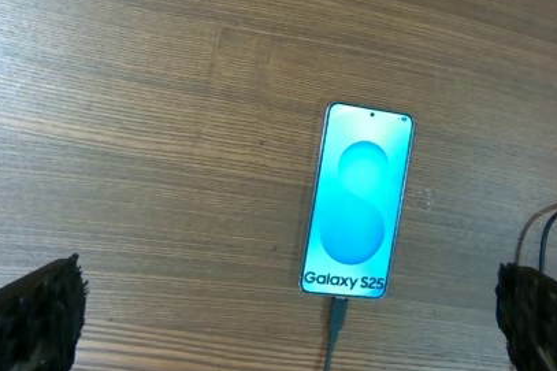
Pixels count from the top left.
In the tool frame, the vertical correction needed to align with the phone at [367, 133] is 8 centimeters down.
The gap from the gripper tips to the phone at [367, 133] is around 25 centimeters.
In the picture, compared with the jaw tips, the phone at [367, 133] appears higher.
